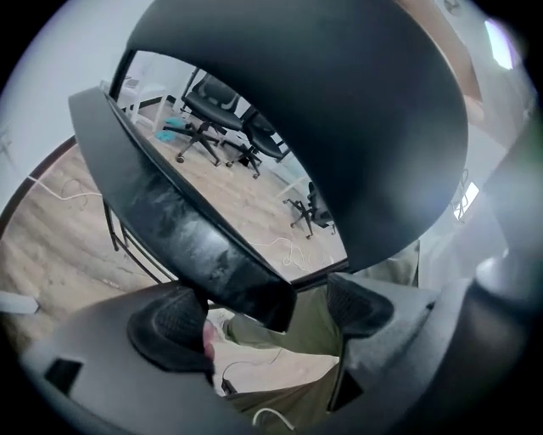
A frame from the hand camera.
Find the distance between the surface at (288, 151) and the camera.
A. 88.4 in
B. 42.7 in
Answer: A
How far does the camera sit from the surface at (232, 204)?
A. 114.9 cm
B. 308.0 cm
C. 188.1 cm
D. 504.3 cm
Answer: A
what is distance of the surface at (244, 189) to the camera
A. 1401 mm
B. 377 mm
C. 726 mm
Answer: A
